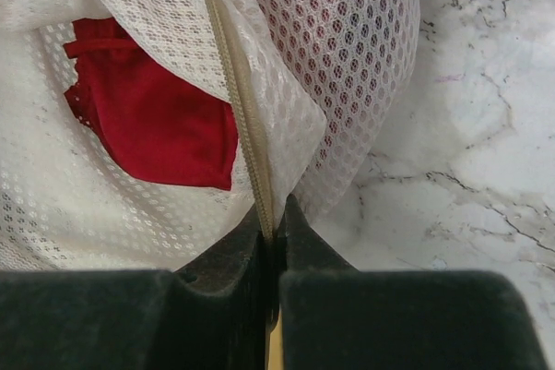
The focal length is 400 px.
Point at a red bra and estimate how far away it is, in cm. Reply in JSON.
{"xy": [159, 125], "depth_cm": 18.8}
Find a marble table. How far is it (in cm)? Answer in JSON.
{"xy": [546, 112], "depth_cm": 13.8}
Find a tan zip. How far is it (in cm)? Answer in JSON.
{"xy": [233, 83], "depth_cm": 11.5}
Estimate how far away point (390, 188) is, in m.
0.169
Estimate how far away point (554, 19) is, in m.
0.132
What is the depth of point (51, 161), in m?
0.196
